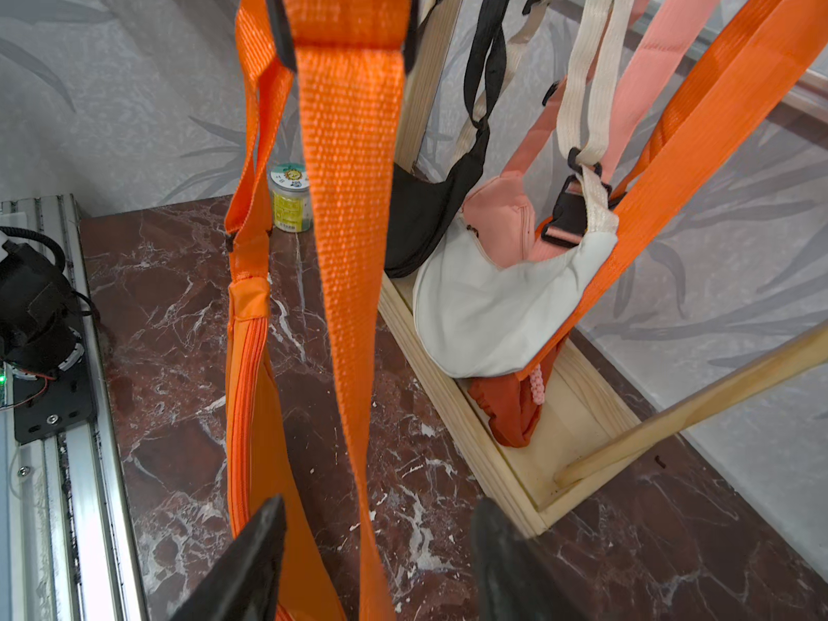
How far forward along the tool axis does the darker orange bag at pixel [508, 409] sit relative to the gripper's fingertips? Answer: 25.0cm.
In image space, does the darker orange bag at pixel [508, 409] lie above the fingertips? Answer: Yes.
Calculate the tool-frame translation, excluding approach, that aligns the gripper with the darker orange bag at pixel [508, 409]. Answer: Right by 14.9cm, then down by 18.3cm.
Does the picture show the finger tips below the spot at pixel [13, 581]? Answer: No.
